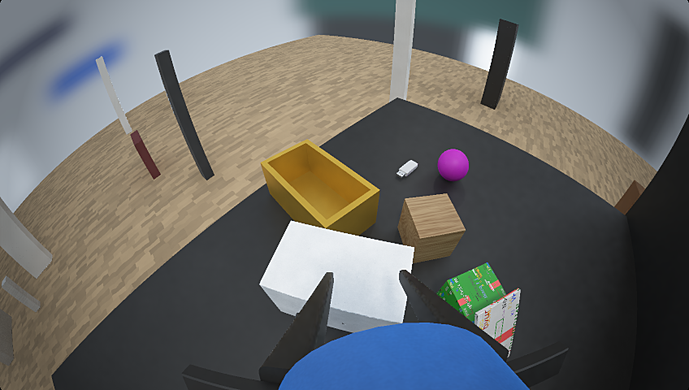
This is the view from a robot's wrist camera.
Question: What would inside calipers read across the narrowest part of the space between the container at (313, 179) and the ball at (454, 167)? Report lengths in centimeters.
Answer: 15cm

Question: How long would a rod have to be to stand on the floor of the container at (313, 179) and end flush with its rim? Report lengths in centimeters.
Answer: 6cm

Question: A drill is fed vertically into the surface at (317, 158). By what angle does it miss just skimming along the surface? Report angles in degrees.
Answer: 0°

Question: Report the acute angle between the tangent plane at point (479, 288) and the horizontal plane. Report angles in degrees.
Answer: 0°

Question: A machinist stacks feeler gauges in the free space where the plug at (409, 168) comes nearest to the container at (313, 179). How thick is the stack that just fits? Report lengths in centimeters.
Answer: 10cm

